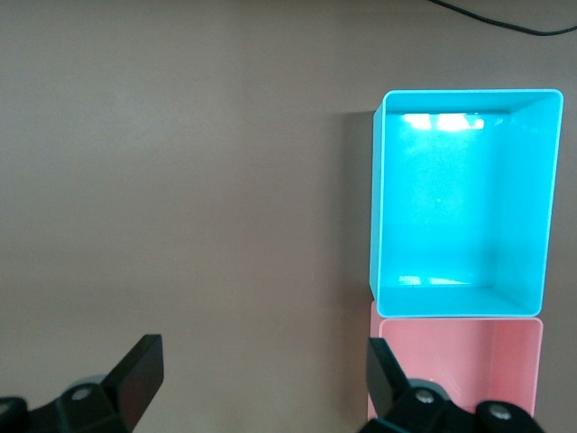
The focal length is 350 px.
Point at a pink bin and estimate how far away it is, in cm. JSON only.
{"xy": [481, 360], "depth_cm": 62.2}
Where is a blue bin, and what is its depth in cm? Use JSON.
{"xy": [465, 158], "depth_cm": 57.5}
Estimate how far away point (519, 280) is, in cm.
54.4
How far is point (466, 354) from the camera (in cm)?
62.1
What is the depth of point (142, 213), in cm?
59.4
